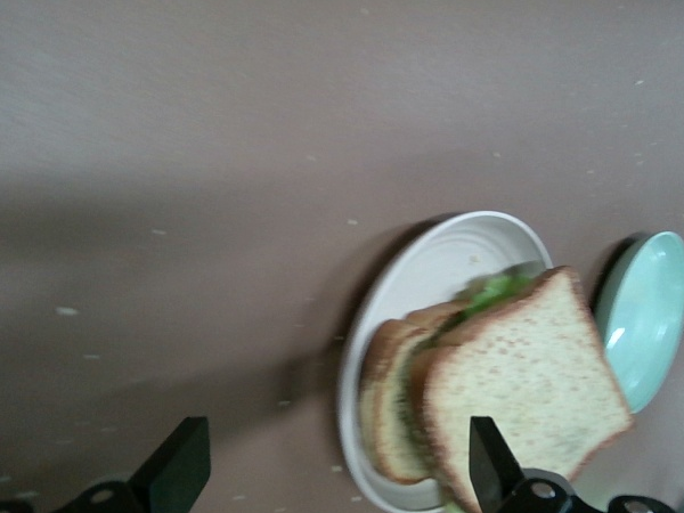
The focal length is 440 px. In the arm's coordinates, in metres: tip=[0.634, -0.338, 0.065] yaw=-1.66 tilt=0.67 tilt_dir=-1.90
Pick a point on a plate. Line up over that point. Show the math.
Plate: at (474, 245)
Spot straight below the gripper: (257, 357)
Error right in the image ≈ 0.156 m
Error up in the image ≈ 0.036 m
Image right, in the arm's axes = (cos(yaw), sin(yaw)) = (cos(-1.66), sin(-1.66)) = (-0.089, -0.996)
Image up, in the arm's axes = (-sin(yaw), cos(yaw)) = (0.996, -0.089)
Move = error right · image right + error up · image up = 0.156 · (-0.089, -0.996) + 0.036 · (0.996, -0.089) = (0.022, -0.159) m
Goal = tip + move = (0.634, -0.338) + (0.022, -0.159) = (0.656, -0.497) m
Distance to move = √(0.022² + (-0.159)²) = 0.161 m
Lined up already (within 0.02 m)? 0.161 ≥ 0.02, so no
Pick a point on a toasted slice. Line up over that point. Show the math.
Toasted slice: at (528, 367)
Spot straight below the gripper: (257, 357)
Error right in the image ≈ 0.148 m
Error up in the image ≈ -0.031 m
Image right, in the arm's axes = (cos(yaw), sin(yaw)) = (cos(-1.66), sin(-1.66)) = (-0.089, -0.996)
Image up, in the arm's axes = (-sin(yaw), cos(yaw)) = (0.996, -0.089)
Move = error right · image right + error up · image up = 0.148 · (-0.089, -0.996) + (-0.031) · (0.996, -0.089) = (-0.044, -0.145) m
Goal = tip + move = (0.634, -0.338) + (-0.044, -0.145) = (0.590, -0.483) m
Distance to move = √((-0.044)² + (-0.145)²) = 0.152 m
Lined up already (within 0.02 m)? 0.152 ≥ 0.02, so no
